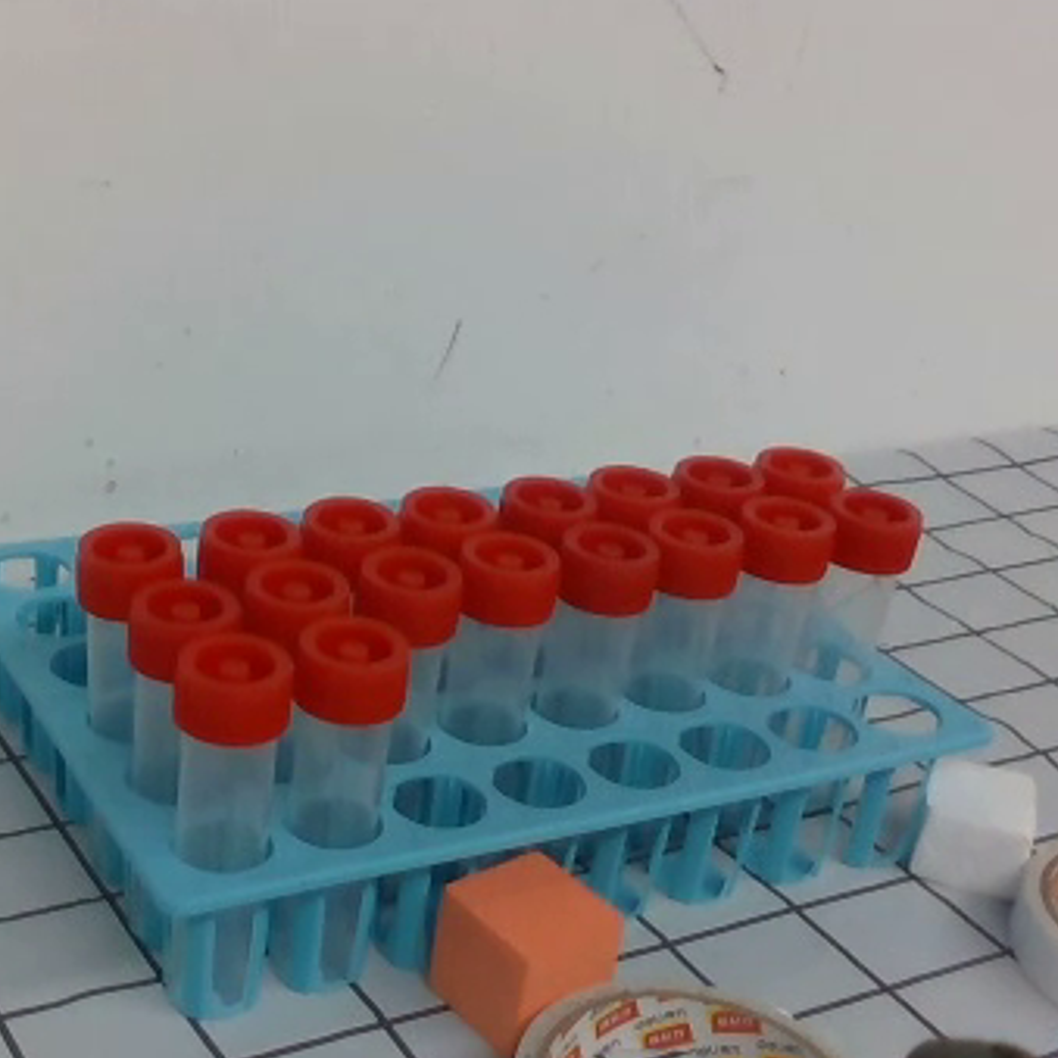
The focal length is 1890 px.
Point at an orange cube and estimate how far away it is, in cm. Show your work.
Position in the image: (522, 931)
Endpoints: (453, 1008), (579, 883)
Apparent span = sqrt((579 - 453)**2 + (1008 - 883)**2) = 177 px
True span ~ 4.8 cm
Distance from the camera = focal length * true span / apparent span = 1890 * 4.8 / 177 = 51.3 cm
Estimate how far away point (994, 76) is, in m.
0.823
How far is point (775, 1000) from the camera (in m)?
0.533
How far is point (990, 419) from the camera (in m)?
0.932
